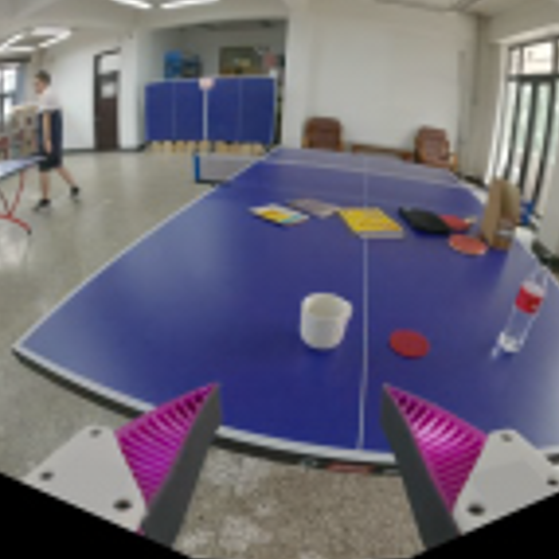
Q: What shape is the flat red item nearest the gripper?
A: Round, like a disc.
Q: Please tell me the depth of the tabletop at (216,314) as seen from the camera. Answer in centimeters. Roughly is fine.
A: 77
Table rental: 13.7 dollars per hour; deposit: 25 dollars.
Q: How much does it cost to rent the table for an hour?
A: Renting the table costs 13.7 dollars per hour.
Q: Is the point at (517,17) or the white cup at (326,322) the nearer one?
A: white cup at (326,322)
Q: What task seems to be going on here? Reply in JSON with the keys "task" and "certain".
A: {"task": "a gripper is facing items on a table, possibly to pick up or move one of them", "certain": false}
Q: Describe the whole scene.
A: A two-fingered gripper with pink ribbed inner surfaces faces a blue table tennis table with a white cup, a clear bottle, flat red discs and several flat colourful items on it. The room has pale walls and a grey floor, with chairs and blue panels towards the back. A person in dark shorts is on the left.
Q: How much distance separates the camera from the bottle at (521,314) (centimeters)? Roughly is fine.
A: 60
